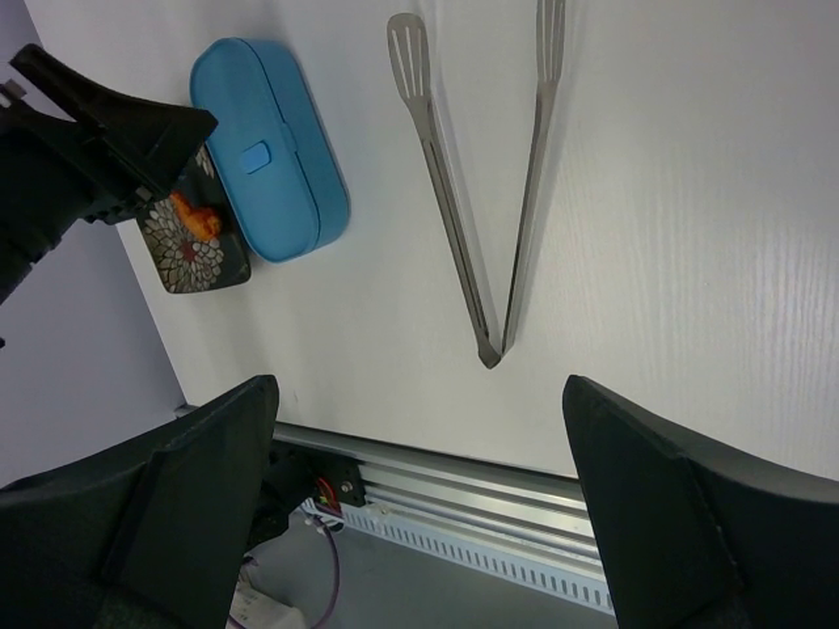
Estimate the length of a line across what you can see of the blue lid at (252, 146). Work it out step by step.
Physical size ≈ 18.6 cm
Opposite edges: (213, 44), (295, 255)
Apparent size = √((295 − 213)² + (255 − 44)²) = 226 px
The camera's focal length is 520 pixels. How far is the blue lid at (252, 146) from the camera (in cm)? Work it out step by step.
Depth = focal length × physical size ÷ apparent size = 520 × 18.6 ÷ 226 = 42.8 cm
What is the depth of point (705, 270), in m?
0.327
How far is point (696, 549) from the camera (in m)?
0.077
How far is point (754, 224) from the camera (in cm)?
30.3
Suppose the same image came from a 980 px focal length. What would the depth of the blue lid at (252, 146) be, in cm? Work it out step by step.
Depth = focal length × physical size ÷ apparent size = 980 × 18.6 ÷ 226 = 80.7 cm
